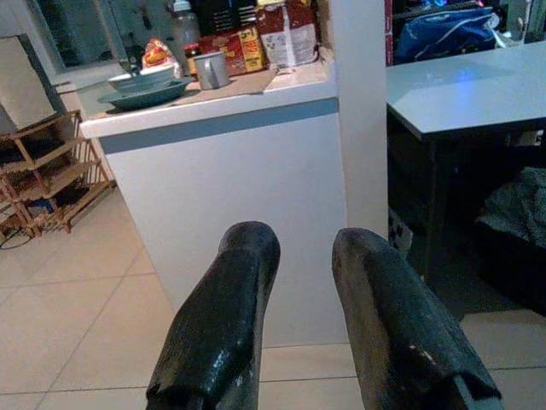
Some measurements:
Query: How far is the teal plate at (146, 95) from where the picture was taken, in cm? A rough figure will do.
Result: Around 76 cm
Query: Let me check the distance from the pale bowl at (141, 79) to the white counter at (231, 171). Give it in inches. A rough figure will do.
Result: Around 11 in
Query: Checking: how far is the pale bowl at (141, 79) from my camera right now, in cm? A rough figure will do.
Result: Around 76 cm
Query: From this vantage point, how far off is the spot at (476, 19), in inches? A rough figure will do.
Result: Around 44 in
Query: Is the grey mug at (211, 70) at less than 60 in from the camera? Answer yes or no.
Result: Yes
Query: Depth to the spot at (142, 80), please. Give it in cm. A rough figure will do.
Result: Around 76 cm
